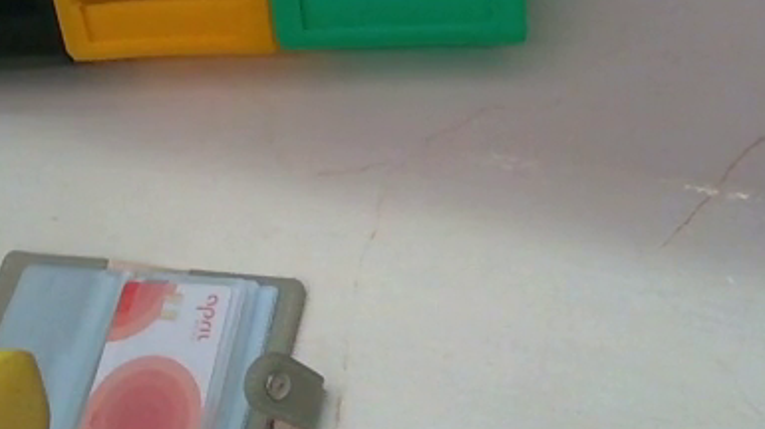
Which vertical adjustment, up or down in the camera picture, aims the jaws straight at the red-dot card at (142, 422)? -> down
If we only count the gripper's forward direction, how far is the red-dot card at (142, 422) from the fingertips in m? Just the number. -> 0.153
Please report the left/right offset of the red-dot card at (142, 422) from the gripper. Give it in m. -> 0.114 to the left
